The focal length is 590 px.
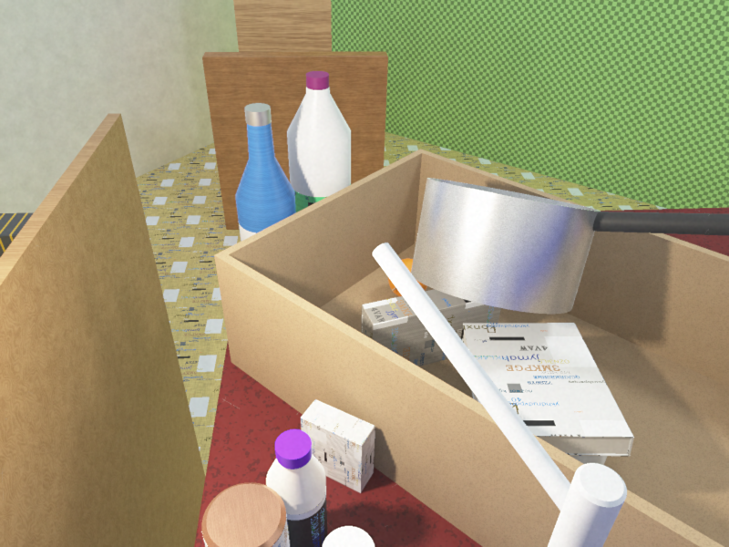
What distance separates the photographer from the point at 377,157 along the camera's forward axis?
2.653 meters

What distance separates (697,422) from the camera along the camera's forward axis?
0.699 metres

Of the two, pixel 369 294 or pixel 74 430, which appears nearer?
pixel 74 430

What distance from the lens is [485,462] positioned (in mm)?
512

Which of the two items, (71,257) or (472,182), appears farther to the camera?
(472,182)

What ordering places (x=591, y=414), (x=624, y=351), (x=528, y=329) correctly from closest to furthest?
(x=591, y=414)
(x=528, y=329)
(x=624, y=351)

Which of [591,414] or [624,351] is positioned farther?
[624,351]

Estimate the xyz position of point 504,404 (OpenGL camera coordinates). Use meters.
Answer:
(0.081, -0.076, -0.340)

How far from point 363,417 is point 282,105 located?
6.837 feet

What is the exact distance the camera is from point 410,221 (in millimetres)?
965

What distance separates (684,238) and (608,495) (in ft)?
2.927

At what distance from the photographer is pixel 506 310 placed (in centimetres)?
86.3

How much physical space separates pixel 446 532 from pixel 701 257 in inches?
17.28

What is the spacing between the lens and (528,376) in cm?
63.1

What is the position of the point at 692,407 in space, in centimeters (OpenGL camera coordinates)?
(40.2, -16.4, -71.9)

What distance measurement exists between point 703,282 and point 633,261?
8.2 centimetres

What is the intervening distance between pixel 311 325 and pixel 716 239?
2.684ft

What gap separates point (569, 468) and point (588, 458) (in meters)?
0.142

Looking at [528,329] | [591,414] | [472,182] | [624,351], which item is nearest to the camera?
[591,414]

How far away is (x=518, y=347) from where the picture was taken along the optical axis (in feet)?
2.232

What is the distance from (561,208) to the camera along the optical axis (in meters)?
0.593

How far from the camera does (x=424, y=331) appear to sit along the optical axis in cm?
73.1

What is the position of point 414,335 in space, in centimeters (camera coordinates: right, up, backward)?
(6.2, -7.8, -72.9)
